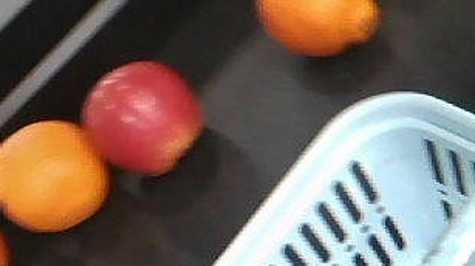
Input: If you stood in front of the camera looking at it, would the bright red apple at pixel [143, 115] be on your left?
A: yes
B: no
Output: B: no
Input: In the picture, is moving to the bright red apple at pixel [143, 115] from the centre a move away from or towards the right edge?
A: towards
B: away from
Output: B: away from
